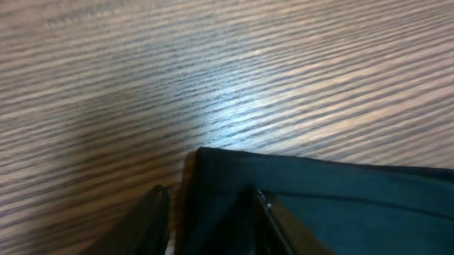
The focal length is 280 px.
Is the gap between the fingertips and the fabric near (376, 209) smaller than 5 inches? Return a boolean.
true

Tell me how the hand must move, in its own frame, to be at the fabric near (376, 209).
right: 2.8 inches, then down: 0.9 inches, then forward: 0.6 inches

